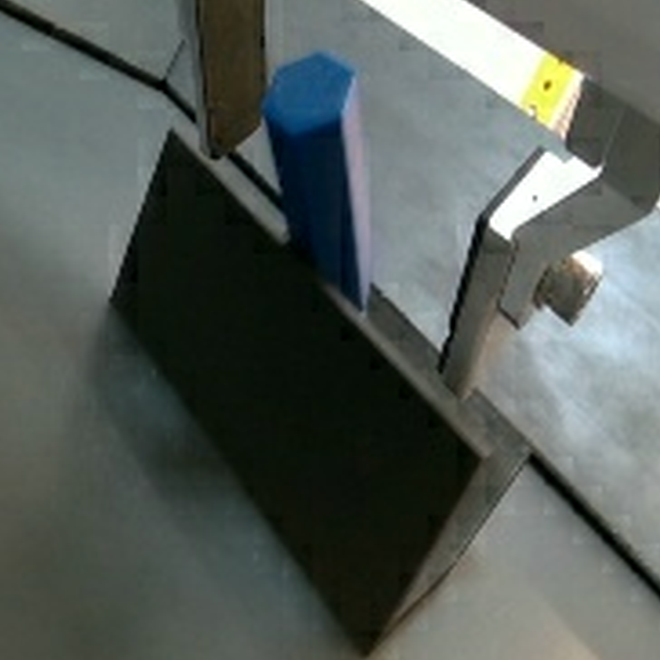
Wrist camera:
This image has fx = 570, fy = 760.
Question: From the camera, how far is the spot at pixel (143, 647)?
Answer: 102 millimetres

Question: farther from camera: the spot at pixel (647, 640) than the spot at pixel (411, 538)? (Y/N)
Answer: Y

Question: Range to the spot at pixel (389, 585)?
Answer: 135 millimetres

